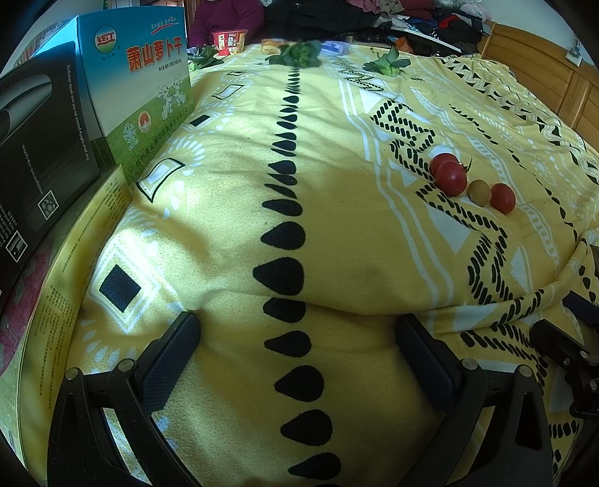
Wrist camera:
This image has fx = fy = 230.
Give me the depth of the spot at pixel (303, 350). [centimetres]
About 8.0 cm.
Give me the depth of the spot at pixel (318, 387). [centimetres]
About 7.1 cm.
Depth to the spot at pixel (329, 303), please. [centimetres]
About 8.6 cm.
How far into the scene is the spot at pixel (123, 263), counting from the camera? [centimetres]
About 9.2 cm.
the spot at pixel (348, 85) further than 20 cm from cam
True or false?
True.
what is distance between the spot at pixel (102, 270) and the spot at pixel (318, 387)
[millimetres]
About 117 mm.
